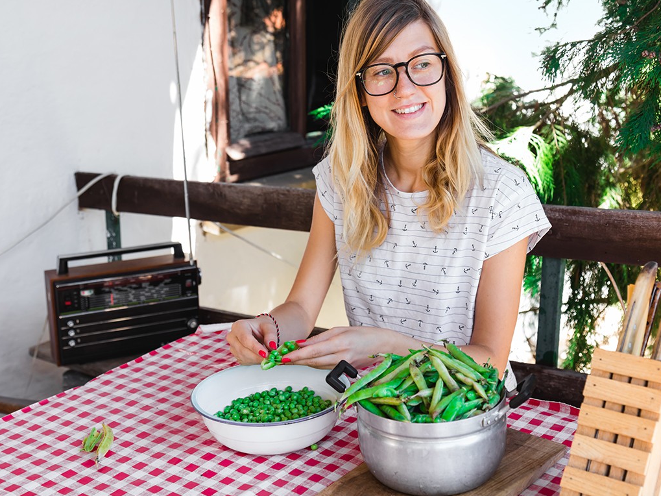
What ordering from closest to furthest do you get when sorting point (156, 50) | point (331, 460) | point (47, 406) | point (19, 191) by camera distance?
point (331, 460) → point (47, 406) → point (19, 191) → point (156, 50)

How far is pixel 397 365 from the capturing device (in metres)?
1.13

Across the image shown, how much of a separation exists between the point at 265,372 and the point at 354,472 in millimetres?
367

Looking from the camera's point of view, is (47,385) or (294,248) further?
(294,248)

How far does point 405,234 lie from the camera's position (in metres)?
1.76

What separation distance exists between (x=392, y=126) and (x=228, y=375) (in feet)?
2.11

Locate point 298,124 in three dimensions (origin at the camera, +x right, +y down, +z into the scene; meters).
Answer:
(-0.17, -0.66, 4.00)

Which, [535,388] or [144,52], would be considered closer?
[535,388]

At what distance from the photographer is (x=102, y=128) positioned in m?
2.91

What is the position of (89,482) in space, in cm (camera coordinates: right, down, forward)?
(-38, 37, 118)

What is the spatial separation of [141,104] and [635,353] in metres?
2.54

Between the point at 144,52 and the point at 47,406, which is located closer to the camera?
the point at 47,406

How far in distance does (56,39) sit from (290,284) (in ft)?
6.32

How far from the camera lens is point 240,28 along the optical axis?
3.61 meters

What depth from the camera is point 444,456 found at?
1.01 metres

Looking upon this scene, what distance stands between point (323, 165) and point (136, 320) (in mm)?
814

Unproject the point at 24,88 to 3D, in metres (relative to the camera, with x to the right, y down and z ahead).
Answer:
(-1.06, -0.55, 2.59)

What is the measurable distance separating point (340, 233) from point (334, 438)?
667 millimetres

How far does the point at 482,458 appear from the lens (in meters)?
1.03

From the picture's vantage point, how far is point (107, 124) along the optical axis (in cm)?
293

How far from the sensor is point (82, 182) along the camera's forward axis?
2814 millimetres

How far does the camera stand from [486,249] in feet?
5.35

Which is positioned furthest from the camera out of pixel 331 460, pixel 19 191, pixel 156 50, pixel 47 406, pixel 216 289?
pixel 216 289
